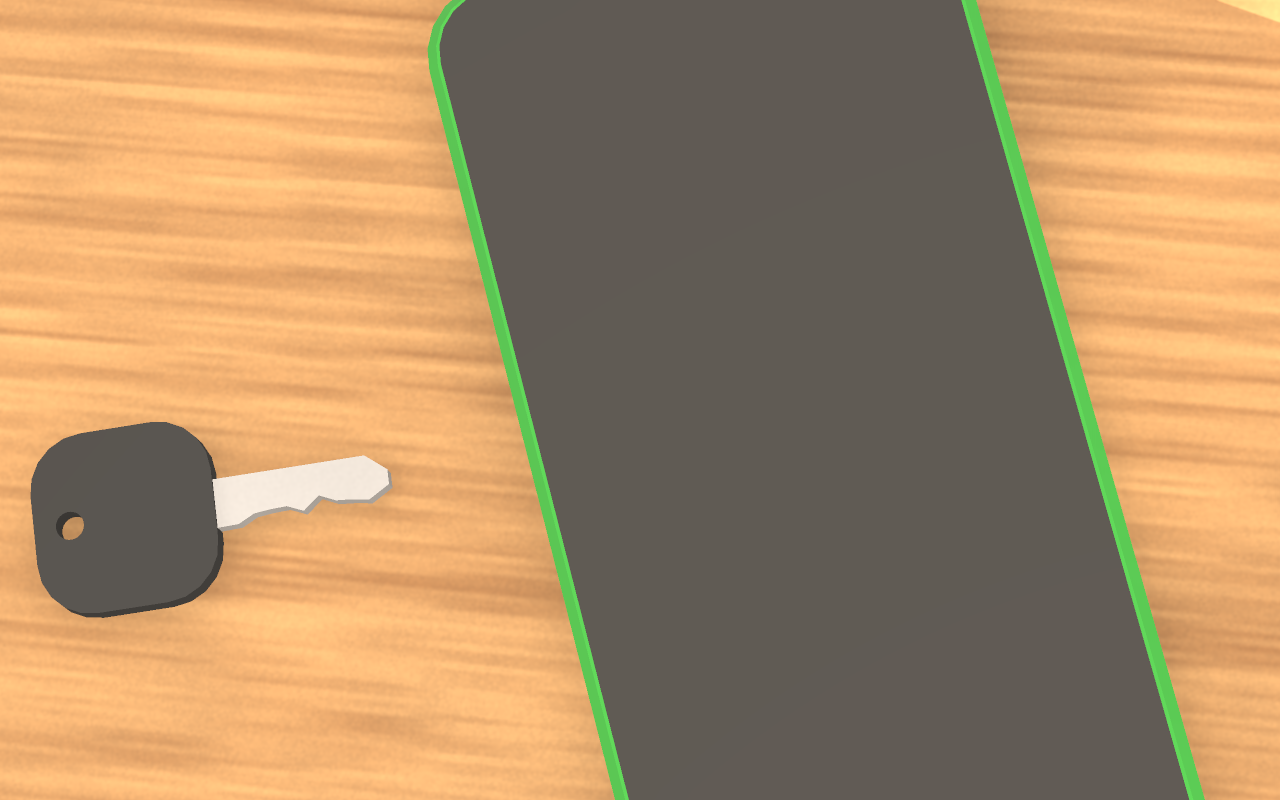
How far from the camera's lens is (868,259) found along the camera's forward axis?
683 mm

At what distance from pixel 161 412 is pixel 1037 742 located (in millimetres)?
133

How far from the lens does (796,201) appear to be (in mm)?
687

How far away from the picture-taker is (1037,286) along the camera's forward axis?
2.228ft

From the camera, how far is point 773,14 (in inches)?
27.29

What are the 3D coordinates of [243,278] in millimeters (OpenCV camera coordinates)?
(-56, -17, 704)

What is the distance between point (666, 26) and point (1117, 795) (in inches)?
4.91

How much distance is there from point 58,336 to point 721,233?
96 mm

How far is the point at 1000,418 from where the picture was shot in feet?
2.22

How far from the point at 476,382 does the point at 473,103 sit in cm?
3.9

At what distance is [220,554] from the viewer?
69.4 centimetres

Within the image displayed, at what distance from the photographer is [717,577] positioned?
676mm

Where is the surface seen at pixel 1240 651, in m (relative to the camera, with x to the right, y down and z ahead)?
(0.081, 0.034, 0.672)

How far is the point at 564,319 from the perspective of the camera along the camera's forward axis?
0.69 metres

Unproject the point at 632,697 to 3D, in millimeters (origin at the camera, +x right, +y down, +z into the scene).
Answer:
(-1, 40, 674)

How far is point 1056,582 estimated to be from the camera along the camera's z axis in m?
0.67

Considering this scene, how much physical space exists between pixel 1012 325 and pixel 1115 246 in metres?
0.02

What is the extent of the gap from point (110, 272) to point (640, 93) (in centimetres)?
8.0
